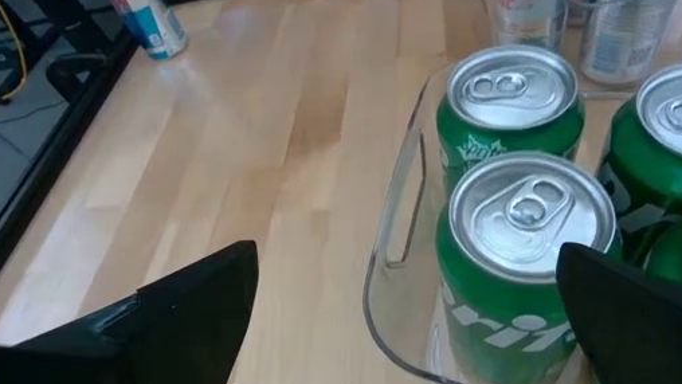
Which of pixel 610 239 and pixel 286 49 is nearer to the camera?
pixel 610 239

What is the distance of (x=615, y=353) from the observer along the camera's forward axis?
3.24 inches

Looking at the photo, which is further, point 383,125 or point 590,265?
point 383,125

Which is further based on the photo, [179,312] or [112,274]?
[112,274]

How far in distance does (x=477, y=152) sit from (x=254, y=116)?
10.95 inches

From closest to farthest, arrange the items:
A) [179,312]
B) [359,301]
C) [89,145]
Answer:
[179,312] → [359,301] → [89,145]

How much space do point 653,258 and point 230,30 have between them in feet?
1.654

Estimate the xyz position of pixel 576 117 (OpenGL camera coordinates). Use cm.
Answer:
(9.8, 3.1, -17.7)

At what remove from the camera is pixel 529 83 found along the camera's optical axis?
18.4cm

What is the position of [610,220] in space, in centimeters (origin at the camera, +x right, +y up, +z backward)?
(8.8, -0.9, -13.9)

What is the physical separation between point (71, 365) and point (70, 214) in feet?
1.326

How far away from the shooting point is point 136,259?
1.121ft

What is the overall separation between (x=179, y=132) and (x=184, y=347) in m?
0.388

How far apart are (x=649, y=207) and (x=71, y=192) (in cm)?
44.8

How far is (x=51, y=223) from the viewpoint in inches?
15.48

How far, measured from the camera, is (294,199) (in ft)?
1.118

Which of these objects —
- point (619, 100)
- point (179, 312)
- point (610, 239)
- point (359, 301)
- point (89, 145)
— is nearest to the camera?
point (179, 312)

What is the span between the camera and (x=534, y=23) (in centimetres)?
31.8

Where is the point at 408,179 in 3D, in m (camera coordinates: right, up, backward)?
(0.051, 0.010, -0.324)

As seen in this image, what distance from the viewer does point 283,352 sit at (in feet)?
0.880

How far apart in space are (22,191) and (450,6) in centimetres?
45.7

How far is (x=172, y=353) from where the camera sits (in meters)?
0.070

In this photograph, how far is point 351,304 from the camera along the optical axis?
0.907ft
